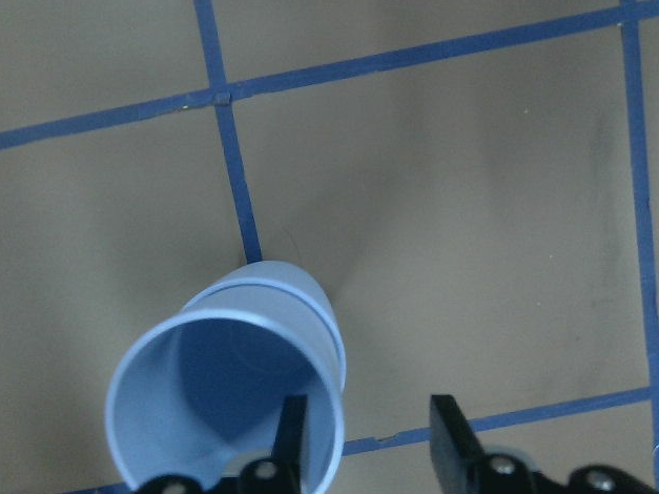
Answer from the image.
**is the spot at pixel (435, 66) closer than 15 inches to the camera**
Yes

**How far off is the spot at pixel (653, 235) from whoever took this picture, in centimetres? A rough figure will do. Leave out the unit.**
30

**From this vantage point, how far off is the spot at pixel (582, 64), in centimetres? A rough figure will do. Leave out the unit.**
28

